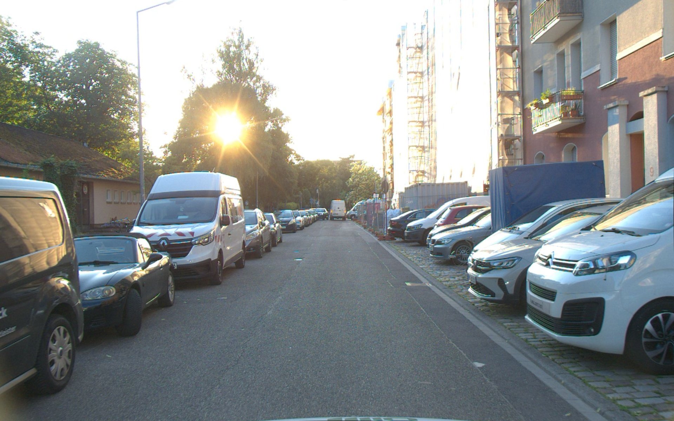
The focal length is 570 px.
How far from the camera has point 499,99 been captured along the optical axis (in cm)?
2632

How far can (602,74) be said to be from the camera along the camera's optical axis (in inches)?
751

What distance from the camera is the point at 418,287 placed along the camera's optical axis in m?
11.7

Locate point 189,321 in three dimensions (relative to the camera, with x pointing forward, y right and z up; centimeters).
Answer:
(811, -219, -156)

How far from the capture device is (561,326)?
5.74 metres

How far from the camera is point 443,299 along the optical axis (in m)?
10.1

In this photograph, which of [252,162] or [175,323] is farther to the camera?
[252,162]

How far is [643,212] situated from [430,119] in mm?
38353

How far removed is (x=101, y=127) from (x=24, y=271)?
45.5 metres

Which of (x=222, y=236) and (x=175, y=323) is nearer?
(x=175, y=323)

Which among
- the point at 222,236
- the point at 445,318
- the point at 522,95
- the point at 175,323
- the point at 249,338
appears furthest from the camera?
the point at 522,95

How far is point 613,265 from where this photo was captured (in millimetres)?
5244

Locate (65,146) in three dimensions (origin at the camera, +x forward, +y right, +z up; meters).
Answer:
(38.35, -18.75, 3.93)

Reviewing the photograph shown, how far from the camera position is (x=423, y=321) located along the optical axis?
810 cm

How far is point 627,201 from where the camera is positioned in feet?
22.6

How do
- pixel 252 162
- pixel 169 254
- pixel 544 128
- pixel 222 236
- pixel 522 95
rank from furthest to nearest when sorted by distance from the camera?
pixel 252 162, pixel 522 95, pixel 544 128, pixel 222 236, pixel 169 254

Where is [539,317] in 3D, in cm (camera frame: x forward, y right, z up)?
(631, 219, -117)

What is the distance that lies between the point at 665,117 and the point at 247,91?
3337 cm

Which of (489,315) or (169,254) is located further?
(169,254)

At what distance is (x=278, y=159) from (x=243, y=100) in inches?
697

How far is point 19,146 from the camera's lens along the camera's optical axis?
29960mm

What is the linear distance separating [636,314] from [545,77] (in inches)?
818

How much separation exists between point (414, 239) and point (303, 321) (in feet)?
50.1
